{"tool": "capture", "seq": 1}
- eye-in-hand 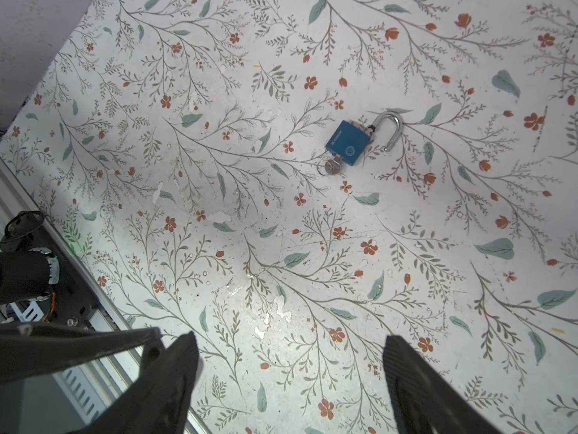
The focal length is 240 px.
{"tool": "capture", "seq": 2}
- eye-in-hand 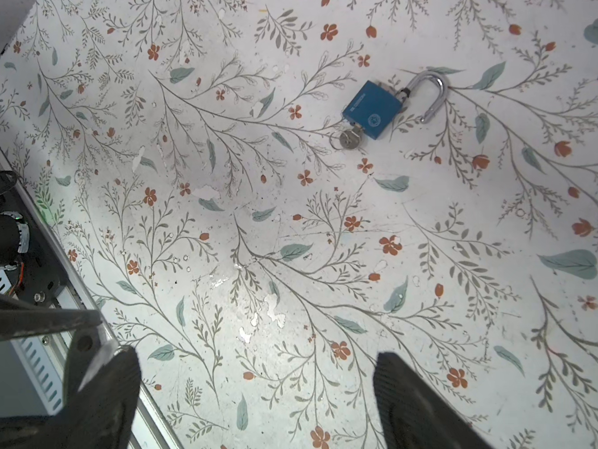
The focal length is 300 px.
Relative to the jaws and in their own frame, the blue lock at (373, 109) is 103 millimeters to the right, 36 millimeters up and 202 millimeters forward.
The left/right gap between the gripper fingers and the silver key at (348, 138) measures 85 millimeters to the right.
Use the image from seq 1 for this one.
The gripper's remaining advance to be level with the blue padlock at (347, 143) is 210 millimeters.
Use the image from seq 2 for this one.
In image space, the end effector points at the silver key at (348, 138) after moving up.
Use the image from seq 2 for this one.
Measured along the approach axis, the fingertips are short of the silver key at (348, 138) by 203 millimeters.
